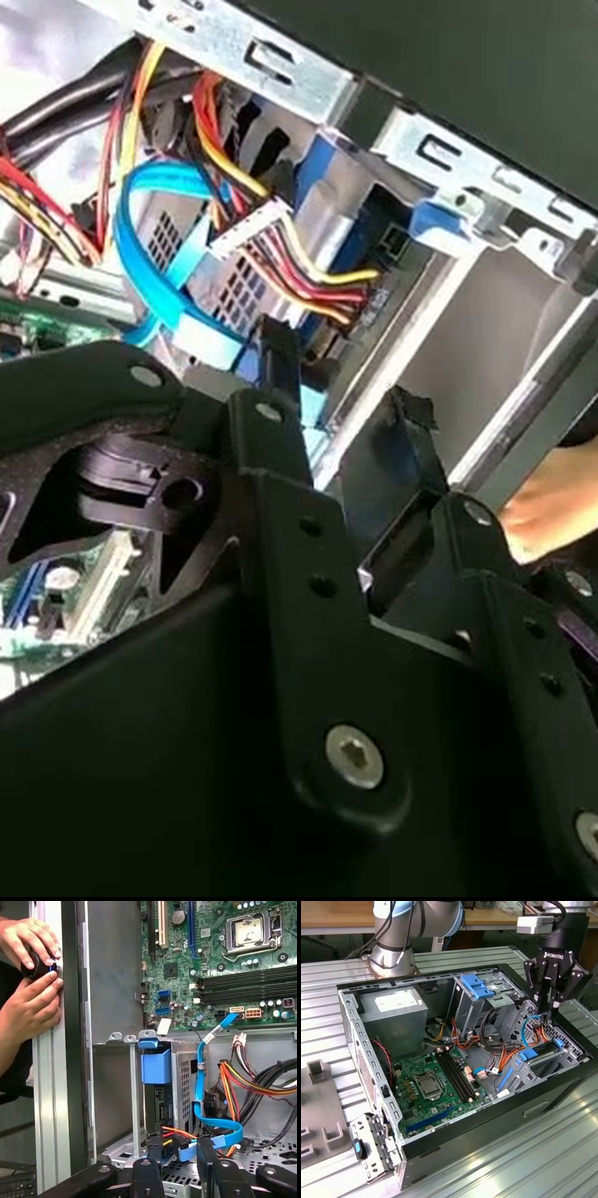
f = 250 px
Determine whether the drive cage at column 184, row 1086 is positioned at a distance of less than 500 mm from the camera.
yes

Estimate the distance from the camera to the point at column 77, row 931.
Depth: 242 mm.

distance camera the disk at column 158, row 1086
The camera is 225 mm from the disk at column 158, row 1086.

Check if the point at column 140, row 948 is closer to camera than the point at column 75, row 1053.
no

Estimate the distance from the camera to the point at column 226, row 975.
I'd estimate 325 mm.

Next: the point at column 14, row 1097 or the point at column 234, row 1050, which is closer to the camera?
I'd say the point at column 234, row 1050.

